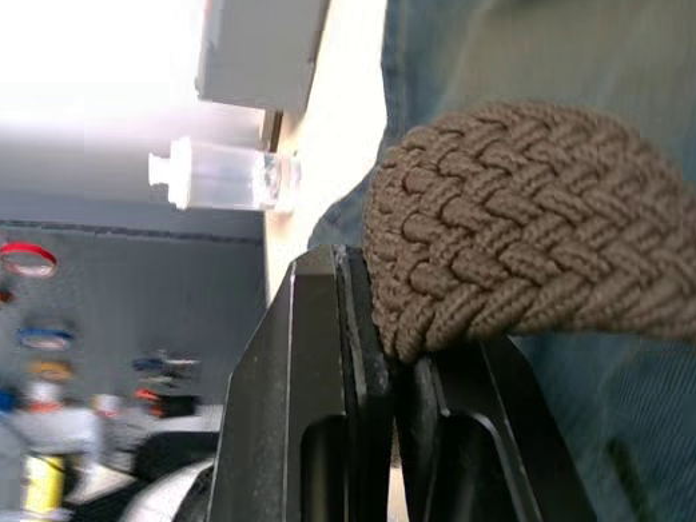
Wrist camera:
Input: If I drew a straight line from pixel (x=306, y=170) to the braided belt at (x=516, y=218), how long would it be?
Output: around 0.59m
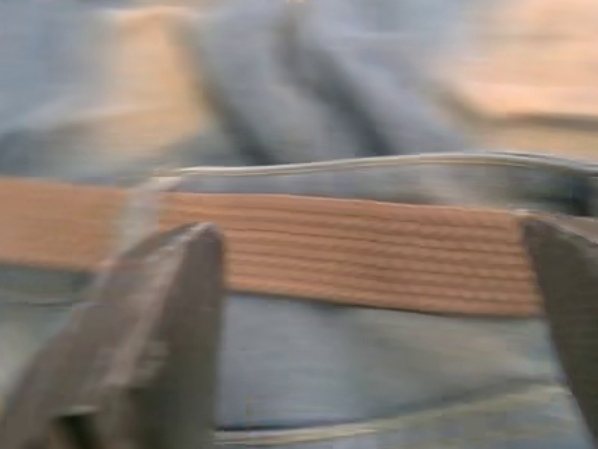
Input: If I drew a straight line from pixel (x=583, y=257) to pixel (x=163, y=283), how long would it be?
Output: around 0.06m
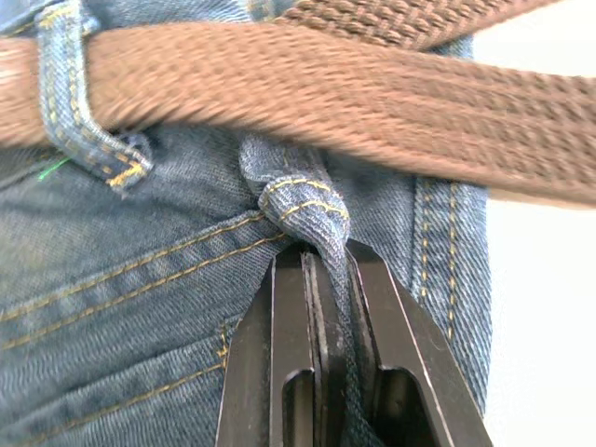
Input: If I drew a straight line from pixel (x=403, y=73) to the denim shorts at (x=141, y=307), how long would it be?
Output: around 0.09m
